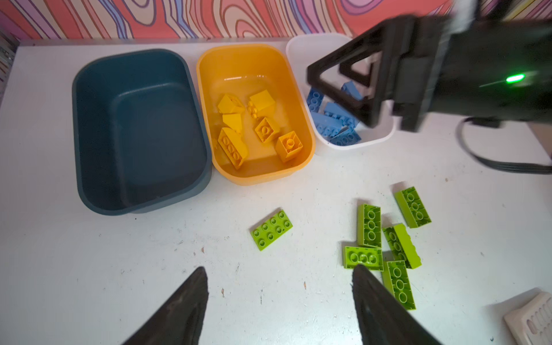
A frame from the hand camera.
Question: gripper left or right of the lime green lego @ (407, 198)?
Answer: left

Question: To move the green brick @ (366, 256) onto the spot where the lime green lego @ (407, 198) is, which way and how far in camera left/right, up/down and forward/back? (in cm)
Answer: right: 9.1 / up: 8.3 / forward: 3.8

